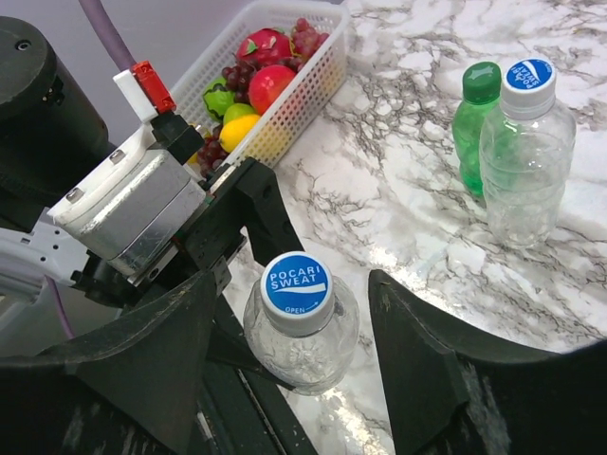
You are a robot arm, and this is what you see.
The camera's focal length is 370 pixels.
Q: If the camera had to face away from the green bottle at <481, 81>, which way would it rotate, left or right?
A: Left.
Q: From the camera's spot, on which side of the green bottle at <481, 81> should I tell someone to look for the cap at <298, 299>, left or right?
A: Left.
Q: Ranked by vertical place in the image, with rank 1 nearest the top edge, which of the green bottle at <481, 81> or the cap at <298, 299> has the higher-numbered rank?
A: The cap.
